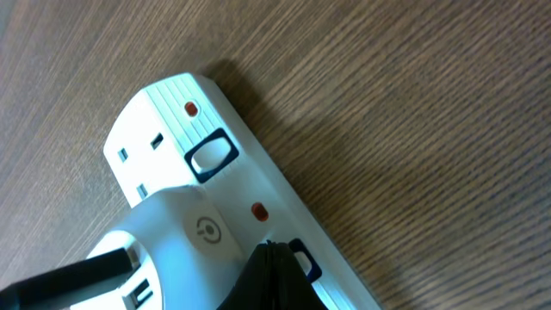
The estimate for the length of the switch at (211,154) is 1.8 centimeters.
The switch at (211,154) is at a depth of 11.4 centimeters.
